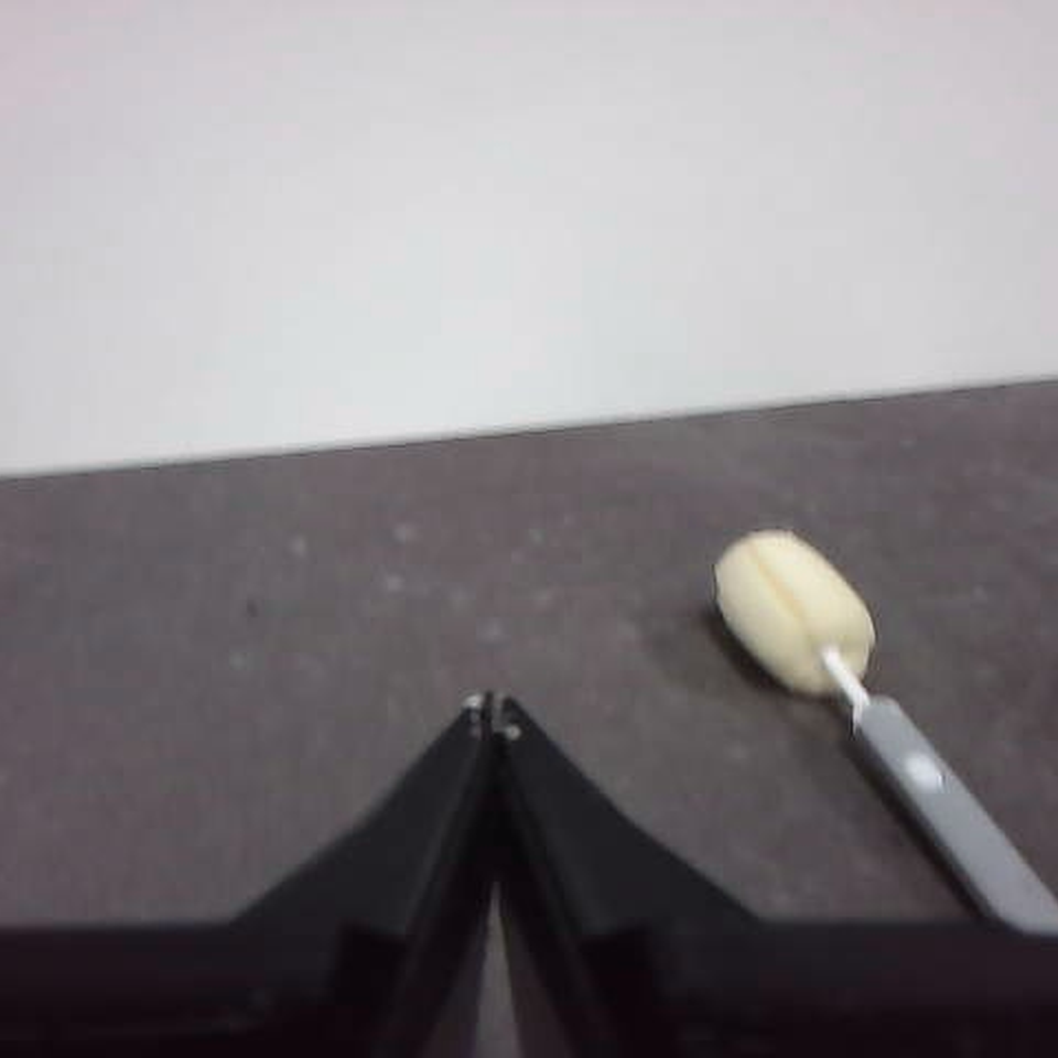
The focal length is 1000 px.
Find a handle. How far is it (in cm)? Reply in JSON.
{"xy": [1008, 891], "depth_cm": 30.2}
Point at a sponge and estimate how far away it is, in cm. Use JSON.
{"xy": [787, 605], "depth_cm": 42.9}
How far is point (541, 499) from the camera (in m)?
0.665
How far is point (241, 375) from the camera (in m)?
0.729
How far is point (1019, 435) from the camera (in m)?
0.757
